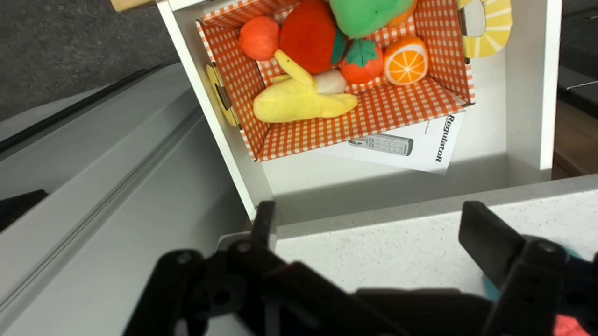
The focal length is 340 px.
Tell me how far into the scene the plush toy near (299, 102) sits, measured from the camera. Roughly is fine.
Looks like 43 cm.
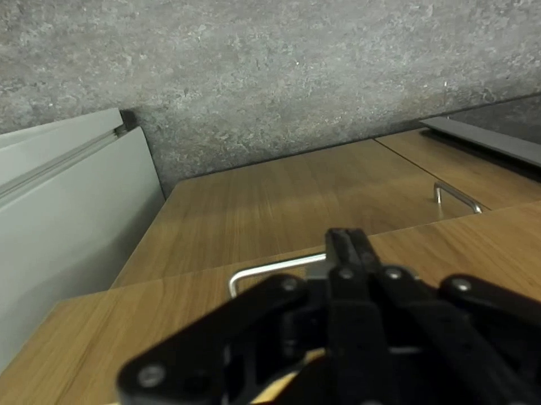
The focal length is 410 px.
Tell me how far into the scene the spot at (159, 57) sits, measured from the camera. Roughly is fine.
Looks like 97 cm.
